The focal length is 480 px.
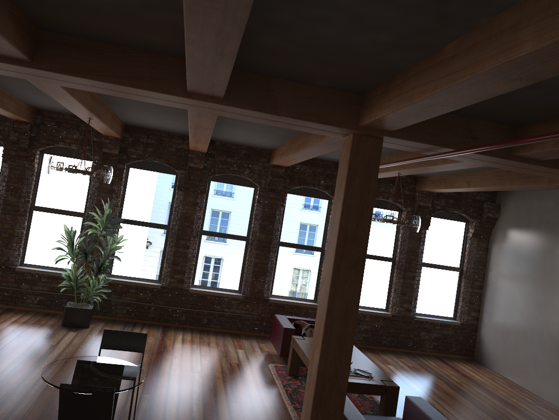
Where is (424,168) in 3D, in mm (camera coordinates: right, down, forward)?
(1841, -246, 6119)

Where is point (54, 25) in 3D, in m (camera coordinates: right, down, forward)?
(-1.65, -1.19, 3.56)

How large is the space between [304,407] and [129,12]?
356 cm

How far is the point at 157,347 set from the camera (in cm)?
728

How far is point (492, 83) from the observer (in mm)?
2531

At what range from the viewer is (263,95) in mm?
4016

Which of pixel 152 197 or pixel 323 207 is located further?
pixel 323 207

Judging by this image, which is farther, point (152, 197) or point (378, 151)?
point (152, 197)

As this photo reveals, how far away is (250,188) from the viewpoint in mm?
9117

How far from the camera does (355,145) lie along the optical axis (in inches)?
168

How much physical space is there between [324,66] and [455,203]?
22.8ft

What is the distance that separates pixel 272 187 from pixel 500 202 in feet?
15.1

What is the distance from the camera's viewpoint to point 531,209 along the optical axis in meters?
8.69

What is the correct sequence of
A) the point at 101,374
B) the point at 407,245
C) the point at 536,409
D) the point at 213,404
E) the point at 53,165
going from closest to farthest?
the point at 101,374 < the point at 213,404 < the point at 53,165 < the point at 536,409 < the point at 407,245

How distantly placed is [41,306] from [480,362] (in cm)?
817

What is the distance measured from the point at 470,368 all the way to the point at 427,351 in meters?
0.84

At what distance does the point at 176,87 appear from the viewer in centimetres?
389

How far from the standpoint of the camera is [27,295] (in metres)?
8.20

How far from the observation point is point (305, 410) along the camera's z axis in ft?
14.2

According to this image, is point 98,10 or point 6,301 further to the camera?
point 6,301

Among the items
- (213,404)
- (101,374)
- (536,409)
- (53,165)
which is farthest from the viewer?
(536,409)

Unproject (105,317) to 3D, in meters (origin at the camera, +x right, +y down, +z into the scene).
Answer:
(-3.03, 2.25, 8.39)

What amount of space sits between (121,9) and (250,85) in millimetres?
1254
